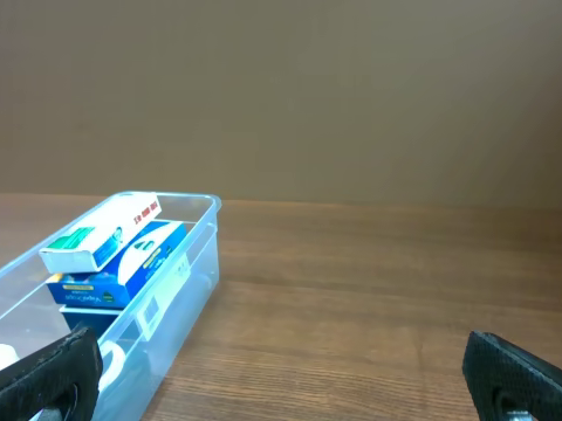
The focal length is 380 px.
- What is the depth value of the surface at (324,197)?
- I'd say 63.3 centimeters.
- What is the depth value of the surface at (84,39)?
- I'd say 58.4 centimeters.
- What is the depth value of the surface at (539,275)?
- I'd say 42.3 centimeters.
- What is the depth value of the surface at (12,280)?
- I'd say 30.8 centimeters.
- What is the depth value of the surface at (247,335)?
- I'd say 36.5 centimeters.
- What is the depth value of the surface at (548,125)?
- I'd say 52.5 centimeters.
